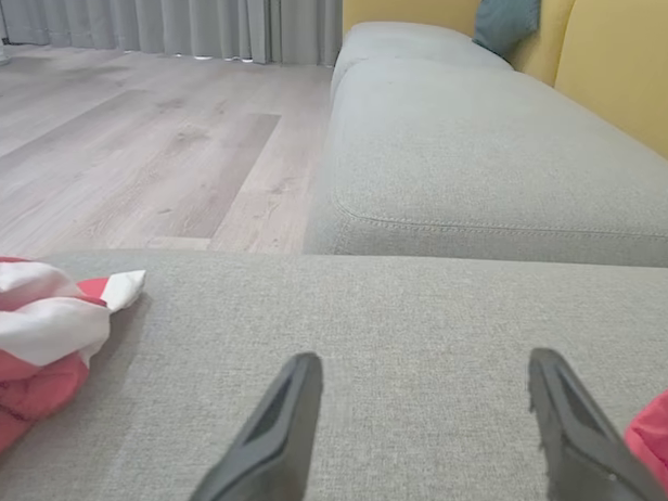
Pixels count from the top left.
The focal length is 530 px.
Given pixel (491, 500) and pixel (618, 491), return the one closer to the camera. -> pixel (618, 491)
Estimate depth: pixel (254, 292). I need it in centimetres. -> 36.1 cm
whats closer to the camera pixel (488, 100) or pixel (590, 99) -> pixel (488, 100)
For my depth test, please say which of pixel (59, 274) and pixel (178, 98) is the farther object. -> pixel (178, 98)
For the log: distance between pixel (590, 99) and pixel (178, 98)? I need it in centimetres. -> 187.4 cm
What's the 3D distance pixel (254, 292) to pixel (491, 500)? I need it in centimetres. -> 21.3 cm
